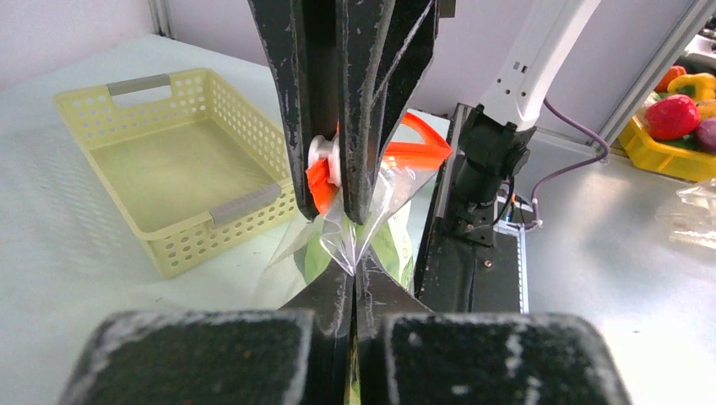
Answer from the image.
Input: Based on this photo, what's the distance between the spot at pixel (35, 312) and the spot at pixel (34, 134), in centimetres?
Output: About 31.2cm.
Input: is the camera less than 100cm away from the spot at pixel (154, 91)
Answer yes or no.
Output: Yes.
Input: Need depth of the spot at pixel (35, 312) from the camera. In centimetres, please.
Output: About 33.9cm.
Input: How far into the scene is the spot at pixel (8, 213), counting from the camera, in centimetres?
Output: About 41.4cm.
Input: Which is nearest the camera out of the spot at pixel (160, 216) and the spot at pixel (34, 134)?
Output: The spot at pixel (160, 216).
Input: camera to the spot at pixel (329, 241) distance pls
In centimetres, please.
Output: About 10.8cm.
